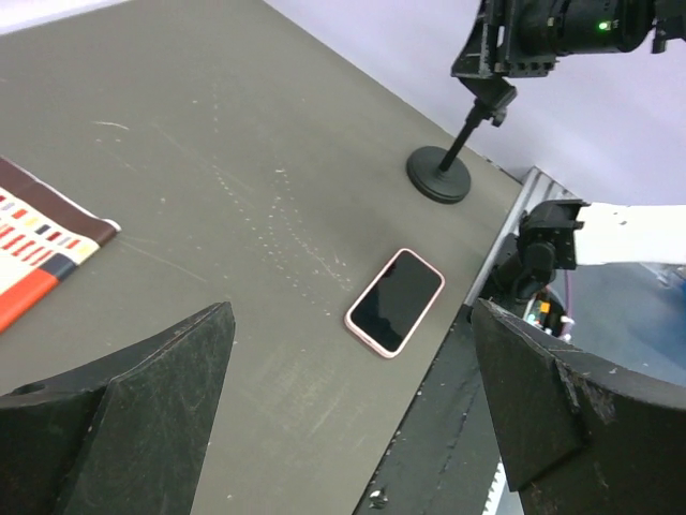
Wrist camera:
Q: How far to the left or right of where the gripper is pointing is the phone (cm)? Round it. Digits only. Use signs: + is right.
A: 5
Q: What's the forward offset of the phone from the fingertips along the tool axis (cm)? Round it. Digits only.
A: 20
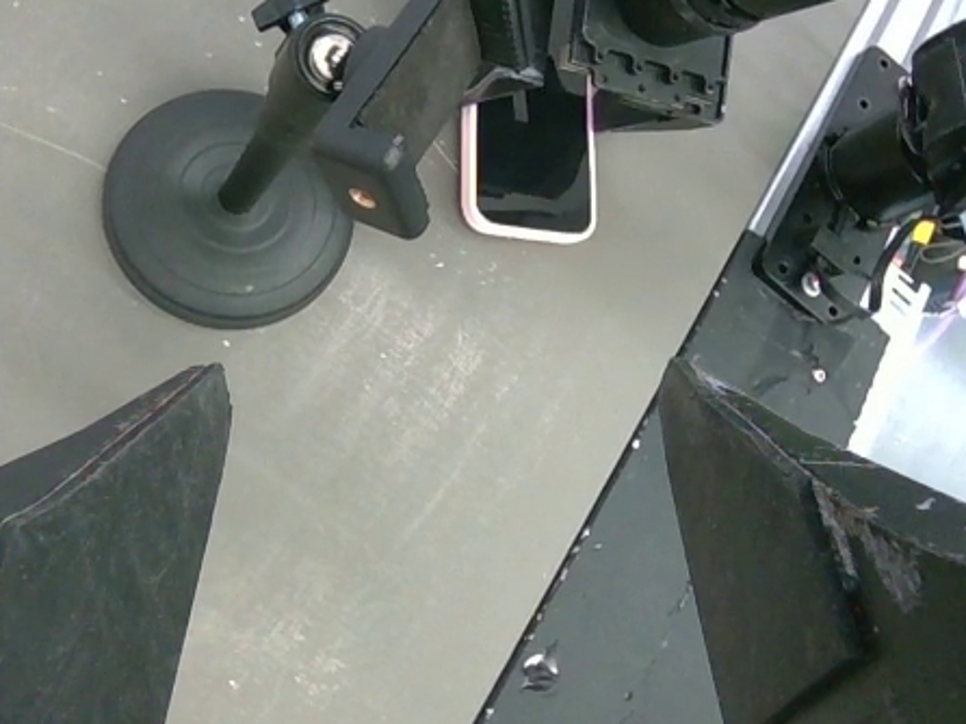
Q: How far to the left or right of where the gripper is pointing is the phone (cm)? Round it. Digits only. Count right as positive.
A: 4
Q: What's the forward offset of the phone from the fingertips along the tool axis (cm)? Round it. Digits only.
A: 24
